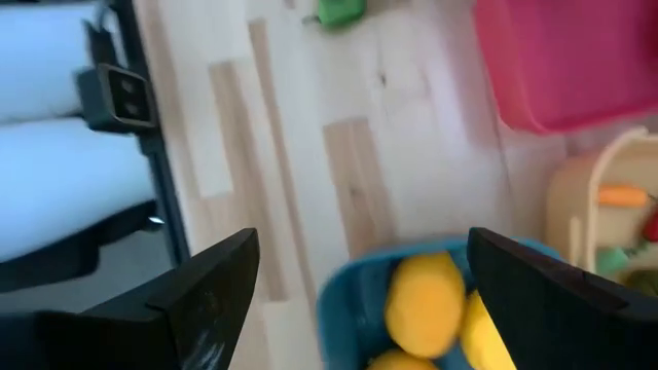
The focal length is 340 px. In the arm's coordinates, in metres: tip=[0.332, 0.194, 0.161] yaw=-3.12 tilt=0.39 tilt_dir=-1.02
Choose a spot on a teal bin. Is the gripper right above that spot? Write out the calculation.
Teal bin: at (339, 298)
Spot straight below the gripper: (388, 206)
Offset right in the image ≈ -0.030 m
Offset up in the image ≈ -0.061 m
Image right, in the arm's axes = (cos(yaw), sin(yaw)) = (cos(-3.12), sin(-3.12)) = (-1.000, -0.022)
Image up, in the arm's axes = (-sin(yaw), cos(yaw)) = (0.022, -1.000)
Move = offset right × image right + offset up × image up = -0.030 × (-1.000, -0.022) + (-0.061) × (0.022, -1.000) = (0.029, 0.062) m
New position = tip + move = (0.332, 0.194) + (0.029, 0.062) = (0.361, 0.256) m
Distance to move = √(0.029² + 0.062²) = 0.068 m
Lined up (within 0.02 m)? 0.068 ≥ 0.02, so no
